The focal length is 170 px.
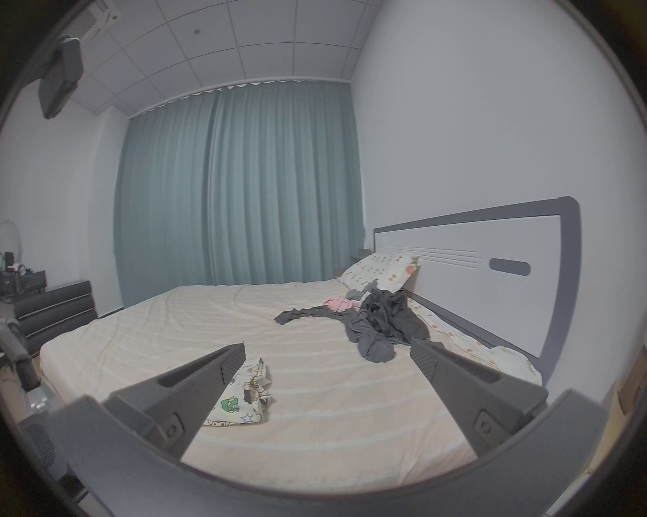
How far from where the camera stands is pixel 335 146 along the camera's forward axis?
178.2 centimetres

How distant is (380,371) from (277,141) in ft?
7.05

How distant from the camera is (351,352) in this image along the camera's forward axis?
1.725ft

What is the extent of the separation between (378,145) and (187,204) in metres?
2.06

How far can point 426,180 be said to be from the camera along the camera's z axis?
2.602 ft

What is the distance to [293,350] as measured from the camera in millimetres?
548

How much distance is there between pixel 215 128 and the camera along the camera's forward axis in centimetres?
153.1

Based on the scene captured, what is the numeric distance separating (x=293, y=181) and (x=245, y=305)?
4.430ft

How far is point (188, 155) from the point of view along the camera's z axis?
1.53 m

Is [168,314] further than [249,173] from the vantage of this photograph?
No

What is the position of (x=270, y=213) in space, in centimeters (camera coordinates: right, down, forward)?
(-56.3, -48.3, 177.6)

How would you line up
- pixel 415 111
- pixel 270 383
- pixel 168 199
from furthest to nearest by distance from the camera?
1. pixel 168 199
2. pixel 415 111
3. pixel 270 383

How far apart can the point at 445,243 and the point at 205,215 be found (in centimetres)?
213.4

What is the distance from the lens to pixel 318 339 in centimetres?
61.9

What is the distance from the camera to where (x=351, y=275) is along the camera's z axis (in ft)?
4.33

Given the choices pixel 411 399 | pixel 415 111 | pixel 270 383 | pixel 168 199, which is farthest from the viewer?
pixel 168 199

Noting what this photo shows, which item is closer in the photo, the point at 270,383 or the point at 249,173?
the point at 270,383

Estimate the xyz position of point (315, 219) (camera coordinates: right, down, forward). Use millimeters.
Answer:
(-84, -424, 1834)

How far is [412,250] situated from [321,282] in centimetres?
81.5

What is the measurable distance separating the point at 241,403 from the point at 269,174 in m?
1.91

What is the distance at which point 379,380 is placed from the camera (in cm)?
38.8

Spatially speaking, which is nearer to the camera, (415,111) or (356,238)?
(415,111)

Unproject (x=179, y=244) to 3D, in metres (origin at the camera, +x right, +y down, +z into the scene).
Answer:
(-1.638, -0.166, 1.643)
